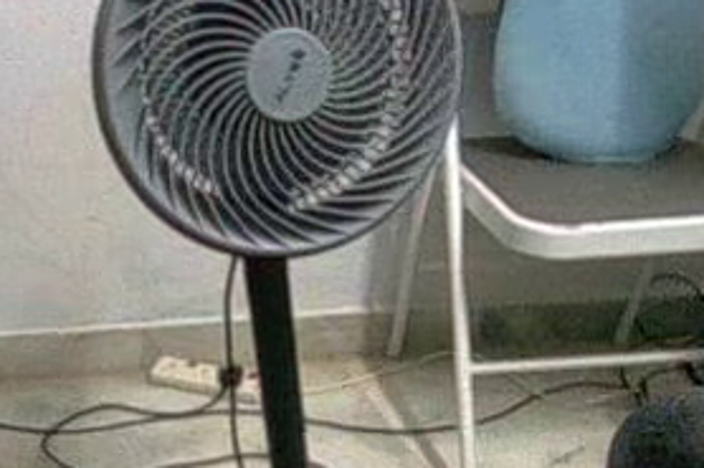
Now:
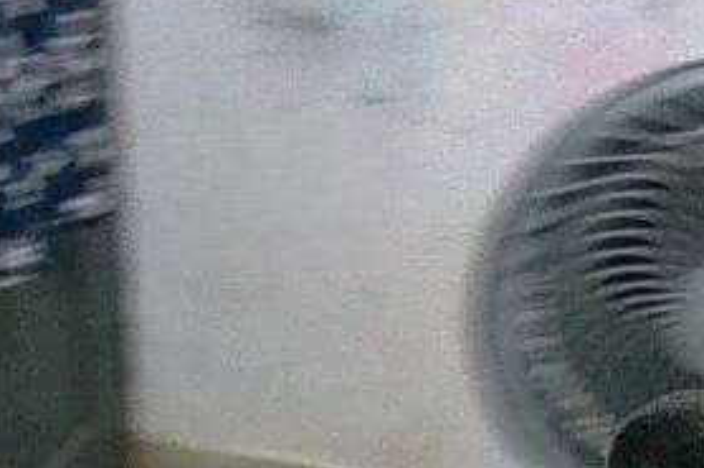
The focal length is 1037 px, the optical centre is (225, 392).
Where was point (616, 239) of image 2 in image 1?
[195, 22]
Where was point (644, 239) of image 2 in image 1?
[215, 19]
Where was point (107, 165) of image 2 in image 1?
out of view
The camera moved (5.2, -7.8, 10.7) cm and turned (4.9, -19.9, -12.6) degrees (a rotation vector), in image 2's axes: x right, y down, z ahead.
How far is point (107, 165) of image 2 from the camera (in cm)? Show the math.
Match in image 1: out of view, so can't triangulate
Estimated depth ≈ 114.5 cm
